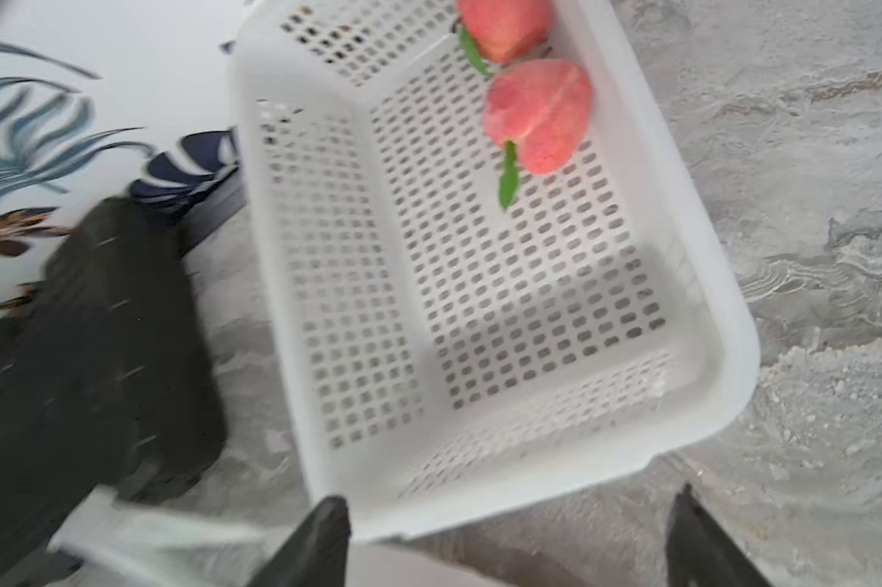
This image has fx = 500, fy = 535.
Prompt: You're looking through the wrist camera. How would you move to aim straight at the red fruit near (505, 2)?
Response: The move is 7 mm to the left and 74 mm up.

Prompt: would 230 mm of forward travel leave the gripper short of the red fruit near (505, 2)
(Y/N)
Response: Y

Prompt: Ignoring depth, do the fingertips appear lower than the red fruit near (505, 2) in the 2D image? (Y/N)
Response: Y.

